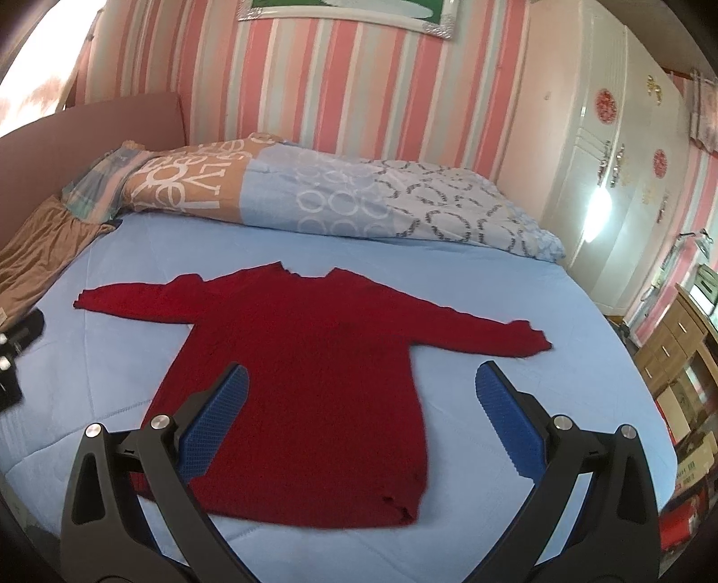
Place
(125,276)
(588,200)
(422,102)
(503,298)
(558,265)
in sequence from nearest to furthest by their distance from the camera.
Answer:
1. (125,276)
2. (503,298)
3. (558,265)
4. (588,200)
5. (422,102)

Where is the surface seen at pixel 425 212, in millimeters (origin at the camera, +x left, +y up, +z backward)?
(-220, 248, -885)

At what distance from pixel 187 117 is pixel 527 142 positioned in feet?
7.270

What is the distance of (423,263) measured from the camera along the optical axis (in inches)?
31.50

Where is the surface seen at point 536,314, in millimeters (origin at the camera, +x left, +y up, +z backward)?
(-505, -79, -676)

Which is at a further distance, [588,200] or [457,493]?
[588,200]

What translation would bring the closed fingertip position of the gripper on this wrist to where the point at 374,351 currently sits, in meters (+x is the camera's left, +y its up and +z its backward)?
(-0.025, -0.080, -0.361)

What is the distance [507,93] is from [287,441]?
208.4 cm

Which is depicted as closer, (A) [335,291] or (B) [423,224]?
(A) [335,291]

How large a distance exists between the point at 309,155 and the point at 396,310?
2.769ft

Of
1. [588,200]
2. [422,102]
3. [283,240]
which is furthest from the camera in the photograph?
[422,102]

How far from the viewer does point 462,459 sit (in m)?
0.338

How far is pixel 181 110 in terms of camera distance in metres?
1.324

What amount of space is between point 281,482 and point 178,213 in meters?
0.969

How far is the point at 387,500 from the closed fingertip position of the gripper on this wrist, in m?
0.265

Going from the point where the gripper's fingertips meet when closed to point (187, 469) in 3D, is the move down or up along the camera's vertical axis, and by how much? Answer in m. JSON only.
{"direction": "down", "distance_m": 0.020}

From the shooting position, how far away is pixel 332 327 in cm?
51.9

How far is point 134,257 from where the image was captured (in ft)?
1.988

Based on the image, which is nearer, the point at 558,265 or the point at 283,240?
the point at 283,240

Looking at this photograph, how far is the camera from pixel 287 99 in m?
1.384

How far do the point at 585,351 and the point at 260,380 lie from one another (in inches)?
31.32

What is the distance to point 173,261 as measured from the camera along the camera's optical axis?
623 mm

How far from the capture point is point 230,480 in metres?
0.252

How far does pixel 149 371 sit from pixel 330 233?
64.4 centimetres

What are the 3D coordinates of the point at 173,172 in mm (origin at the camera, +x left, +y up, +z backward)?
(678, 414, -779)

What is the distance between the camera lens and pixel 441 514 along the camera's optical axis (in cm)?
26.4

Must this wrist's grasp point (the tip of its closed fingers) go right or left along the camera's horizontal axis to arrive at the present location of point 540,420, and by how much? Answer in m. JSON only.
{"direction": "right", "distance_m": 0.057}
